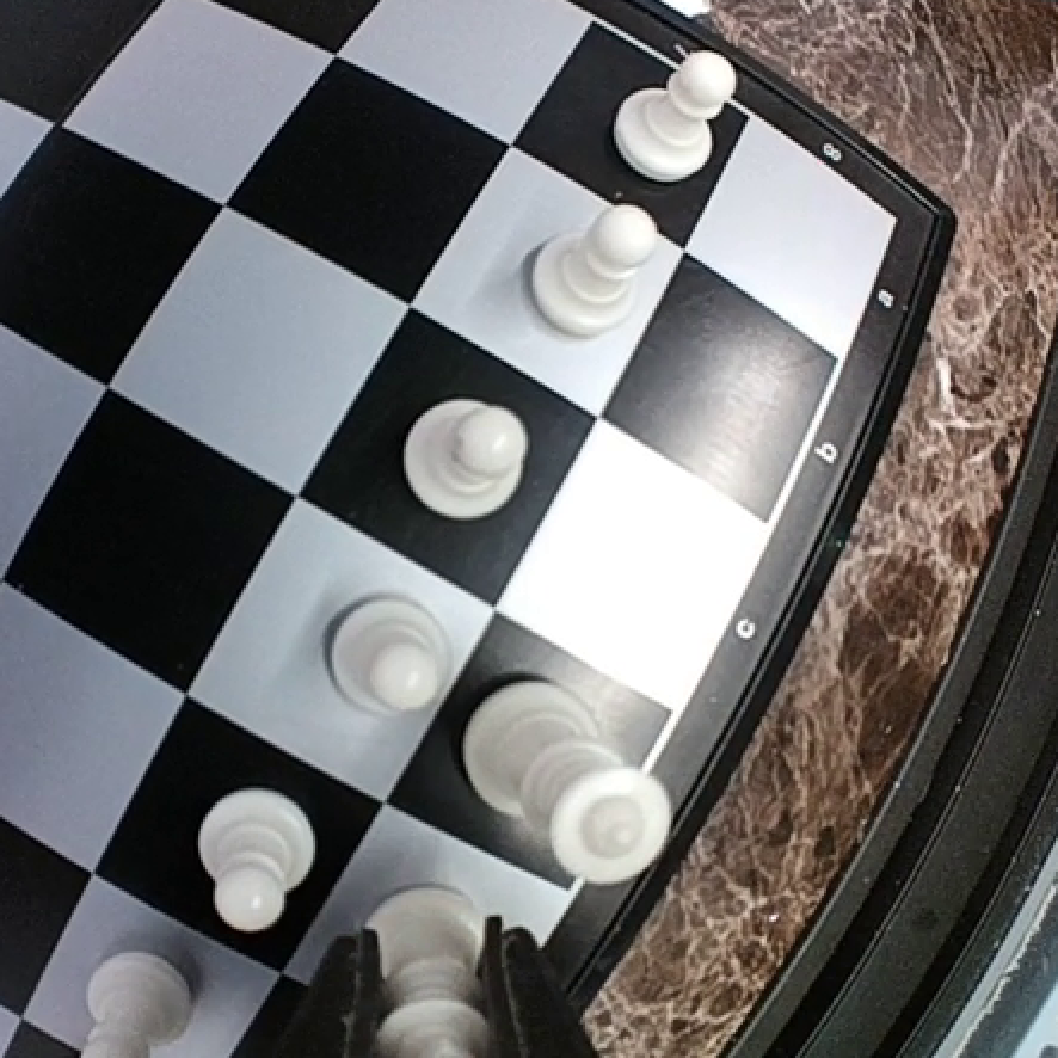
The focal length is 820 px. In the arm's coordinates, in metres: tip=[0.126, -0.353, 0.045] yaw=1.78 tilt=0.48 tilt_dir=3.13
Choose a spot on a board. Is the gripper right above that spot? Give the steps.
Board: at (87, 266)
Where the gripper would land: (422, 923)
Gap right in the picture ≈ -0.048 m
Gap up in the picture ≈ 0.094 m
Picture right, in the arm's axes = (cos(yaw), sin(yaw)) = (cos(1.78), sin(1.78)) = (-0.208, 0.978)
Picture up, in the arm's axes = (-sin(yaw), cos(yaw)) = (-0.978, -0.208)
Move = gap right · picture right + gap up · picture up = -0.048 · (-0.208, 0.978) + 0.094 · (-0.978, -0.208) = (-0.082, -0.066) m
Target = tip + move = (0.126, -0.353) + (-0.082, -0.066) = (0.044, -0.419) m
Length of the move = √((-0.082)² + (-0.066)²) = 0.105 m
Lined up (within 0.02 m)? 0.105 ≥ 0.02, so no
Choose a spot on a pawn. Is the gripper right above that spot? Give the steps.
Pawn: at (586, 271)
Where the gripper would land: (422, 923)
Gap right in the picture ≈ 0.022 m
Gap up in the picture ≈ 0.089 m
Picture right, in the arm's axes = (cos(yaw), sin(yaw)) = (cos(1.78), sin(1.78)) = (-0.208, 0.978)
Picture up, in the arm's axes = (-sin(yaw), cos(yaw)) = (-0.978, -0.208)
Move = gap right · picture right + gap up · picture up = 0.022 · (-0.208, 0.978) + 0.089 · (-0.978, -0.208) = (-0.092, 0.003) m
Target = tip + move = (0.126, -0.353) + (-0.092, 0.003) = (0.034, -0.350) m
Length of the move = √((-0.092)² + 0.003²) = 0.092 m
Lined up (within 0.02 m)? 0.092 ≥ 0.02, so no
